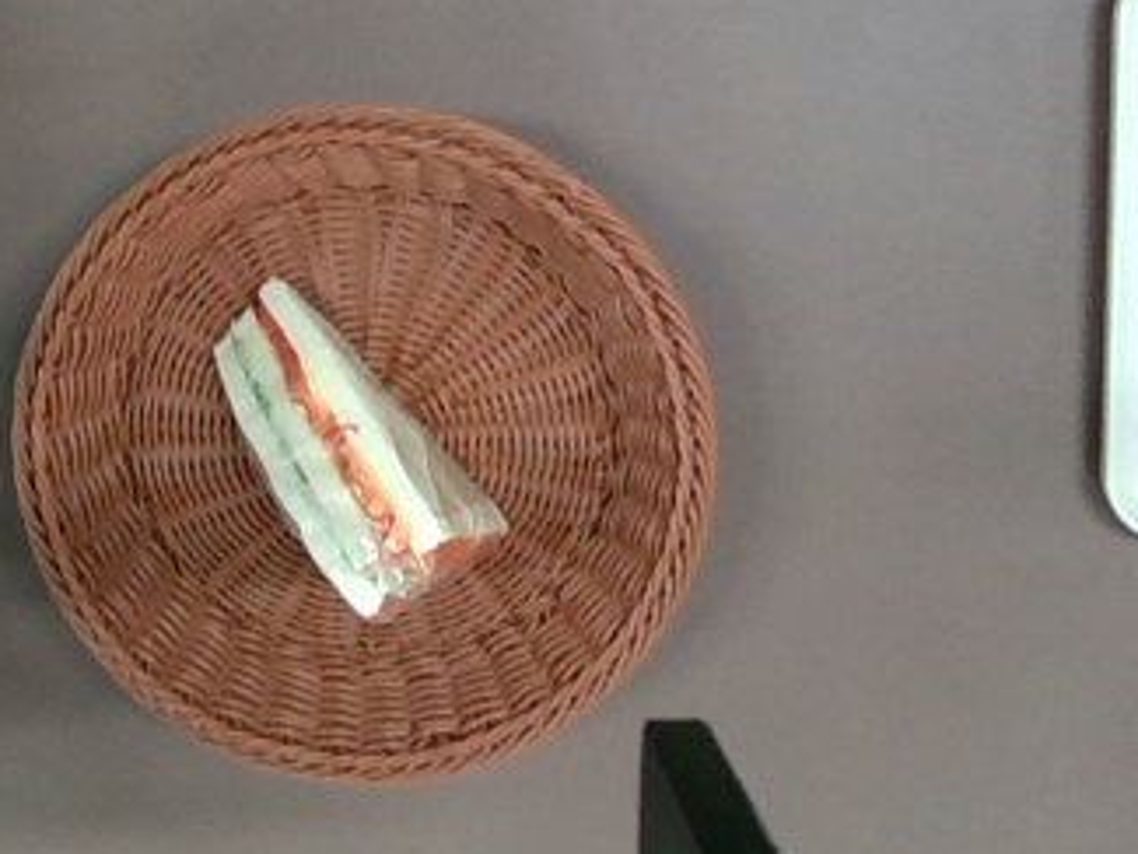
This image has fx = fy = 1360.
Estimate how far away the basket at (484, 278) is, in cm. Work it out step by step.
Physical span ≈ 29.1 cm
Edge pixels: (15, 444), (712, 444)
Span in pixels = 712 - 15 = 697 px
Distance from the camera = focal length × physical span / span in pixels = 1360 × 29.1 / 697 = 56.8 cm
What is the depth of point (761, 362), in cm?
60.9
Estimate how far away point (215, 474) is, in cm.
61.6
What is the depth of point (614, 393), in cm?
59.7
